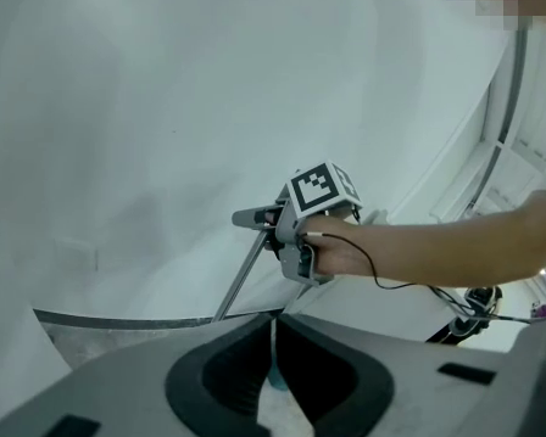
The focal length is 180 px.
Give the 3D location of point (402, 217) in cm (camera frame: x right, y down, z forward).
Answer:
(71.6, -0.8, 89.6)

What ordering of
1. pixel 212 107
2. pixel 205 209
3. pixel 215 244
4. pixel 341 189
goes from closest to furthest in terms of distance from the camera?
pixel 341 189
pixel 212 107
pixel 205 209
pixel 215 244

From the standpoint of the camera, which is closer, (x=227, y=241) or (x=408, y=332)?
(x=227, y=241)

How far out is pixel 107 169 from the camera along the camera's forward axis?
0.22 m

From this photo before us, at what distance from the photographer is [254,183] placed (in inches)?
14.37

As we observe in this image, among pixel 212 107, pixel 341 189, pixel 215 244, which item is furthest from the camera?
pixel 215 244

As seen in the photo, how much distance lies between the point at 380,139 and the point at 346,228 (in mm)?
388

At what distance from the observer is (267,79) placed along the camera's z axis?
0.25 metres

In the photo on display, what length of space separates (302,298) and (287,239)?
737 mm

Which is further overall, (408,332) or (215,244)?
(408,332)

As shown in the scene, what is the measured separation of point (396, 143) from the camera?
484 millimetres

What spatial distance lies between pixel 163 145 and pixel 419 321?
0.90 m

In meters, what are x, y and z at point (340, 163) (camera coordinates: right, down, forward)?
(0.170, -0.138, 0.438)

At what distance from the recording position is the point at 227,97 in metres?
0.24

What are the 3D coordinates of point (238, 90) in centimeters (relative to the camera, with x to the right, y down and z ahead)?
(-5.2, -19.4, 24.3)

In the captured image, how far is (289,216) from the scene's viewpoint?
239 millimetres

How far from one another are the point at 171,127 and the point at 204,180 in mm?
108

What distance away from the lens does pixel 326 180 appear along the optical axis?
22.5 centimetres

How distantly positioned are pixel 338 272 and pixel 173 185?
0.29 metres

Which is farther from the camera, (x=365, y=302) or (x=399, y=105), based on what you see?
(x=365, y=302)

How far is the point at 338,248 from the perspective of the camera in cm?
22.0

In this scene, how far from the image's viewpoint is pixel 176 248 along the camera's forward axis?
380 millimetres

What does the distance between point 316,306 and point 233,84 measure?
0.90m
